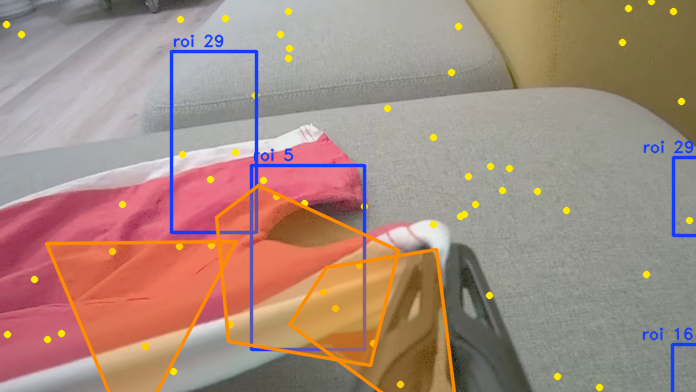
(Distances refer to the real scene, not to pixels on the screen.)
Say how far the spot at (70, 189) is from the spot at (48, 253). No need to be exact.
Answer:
The distance is about 7 centimetres.
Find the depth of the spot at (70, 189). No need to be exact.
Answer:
It's about 39 centimetres away.
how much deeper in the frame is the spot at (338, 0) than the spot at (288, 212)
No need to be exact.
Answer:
About 58 centimetres further away.
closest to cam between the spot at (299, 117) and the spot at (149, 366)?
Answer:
The spot at (149, 366) is nearer the lens.
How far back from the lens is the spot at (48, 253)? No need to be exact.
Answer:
Close to 34 centimetres.
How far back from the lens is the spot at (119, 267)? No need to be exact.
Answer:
Roughly 31 centimetres from the viewpoint.
